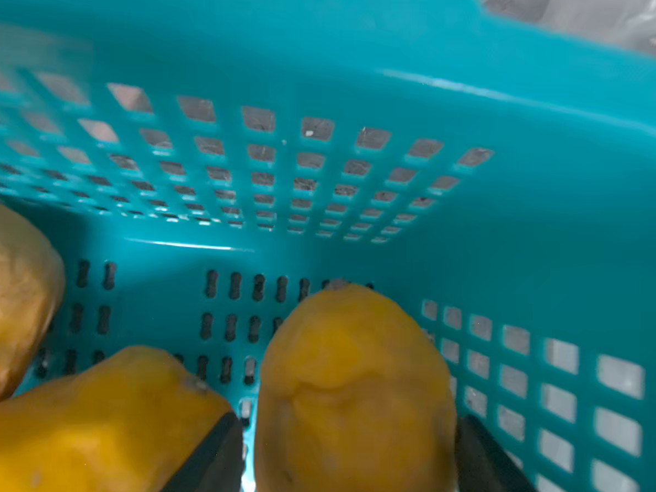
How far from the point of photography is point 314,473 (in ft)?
0.297

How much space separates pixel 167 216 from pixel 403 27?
0.111 meters

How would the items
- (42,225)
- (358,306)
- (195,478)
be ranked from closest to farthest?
(195,478)
(358,306)
(42,225)

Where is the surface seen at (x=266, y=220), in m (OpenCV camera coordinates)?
(-0.020, -0.008, 0.125)

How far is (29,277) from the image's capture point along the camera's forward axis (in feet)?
0.367

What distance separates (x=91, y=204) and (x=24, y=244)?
0.021 m

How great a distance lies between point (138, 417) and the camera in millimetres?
104

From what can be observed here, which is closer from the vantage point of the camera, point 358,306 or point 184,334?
point 358,306

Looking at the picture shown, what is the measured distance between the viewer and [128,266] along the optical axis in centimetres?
13.9

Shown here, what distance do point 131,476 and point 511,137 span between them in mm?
111

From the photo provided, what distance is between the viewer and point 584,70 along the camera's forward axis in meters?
0.050

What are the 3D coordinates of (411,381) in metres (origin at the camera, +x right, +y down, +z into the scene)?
(0.021, 0.031, 0.094)

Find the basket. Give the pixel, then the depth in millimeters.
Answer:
(591, 76), 50 millimeters

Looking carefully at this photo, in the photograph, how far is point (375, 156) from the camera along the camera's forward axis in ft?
0.237

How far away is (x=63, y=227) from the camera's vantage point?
13.5cm

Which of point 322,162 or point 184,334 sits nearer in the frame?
point 322,162

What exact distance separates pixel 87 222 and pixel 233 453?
93mm

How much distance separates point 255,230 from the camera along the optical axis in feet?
0.455
